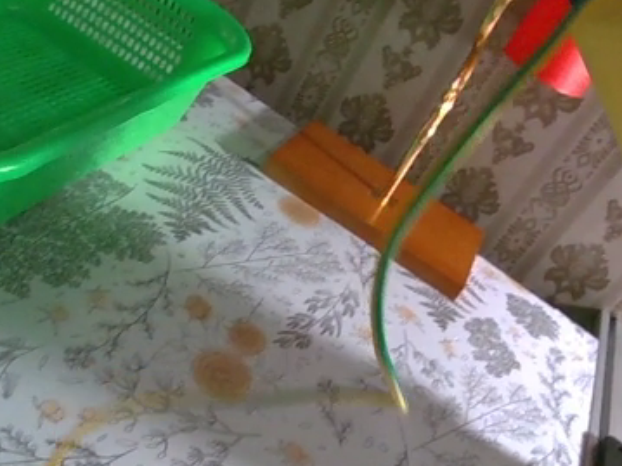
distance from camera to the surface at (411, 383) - 19.4in
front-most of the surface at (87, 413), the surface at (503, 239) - the surface at (87, 413)
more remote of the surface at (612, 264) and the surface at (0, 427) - the surface at (612, 264)
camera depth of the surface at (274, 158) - 24.4in
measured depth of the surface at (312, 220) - 23.6in
